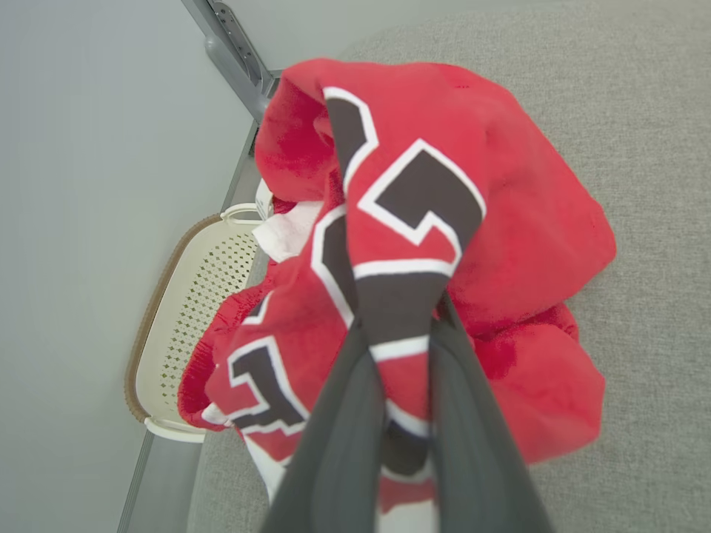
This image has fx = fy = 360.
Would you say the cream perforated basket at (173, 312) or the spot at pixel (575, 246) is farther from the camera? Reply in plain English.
For the cream perforated basket at (173, 312) versus the spot at pixel (575, 246), the deeper object is the cream perforated basket at (173, 312).
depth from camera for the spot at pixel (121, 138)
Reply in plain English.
The estimated depth of the spot at pixel (121, 138) from the camera is 48.1cm.
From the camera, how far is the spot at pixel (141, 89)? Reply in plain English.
Along the camera's viewing axis, the spot at pixel (141, 89) is 50.3cm out.
